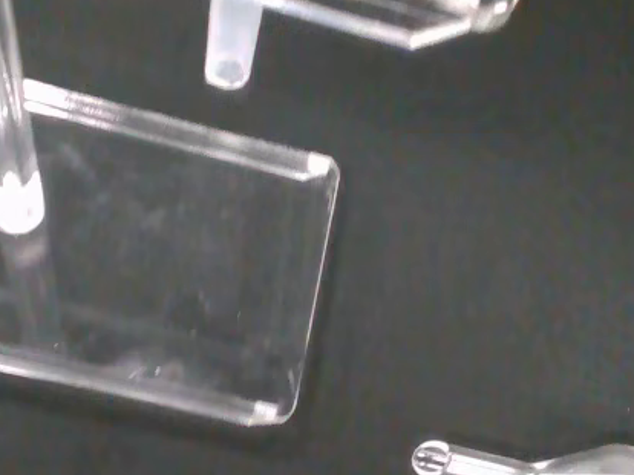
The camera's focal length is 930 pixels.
For this image, determine the depth of the spot at column 173, row 273.
around 0.307 m

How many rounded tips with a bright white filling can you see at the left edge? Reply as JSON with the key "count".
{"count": 1}

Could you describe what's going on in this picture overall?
Several clear, plastic- or glass-like items are spread over a dark surface. A flat transparent piece with raised edges lies on the left, with another clear piece partly in view at the top. Narrow, tube-like items reach in from the left, top and bottom right.

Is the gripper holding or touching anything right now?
No gripper can be clearly made out in this view, so I can't see it holding or touching anything.

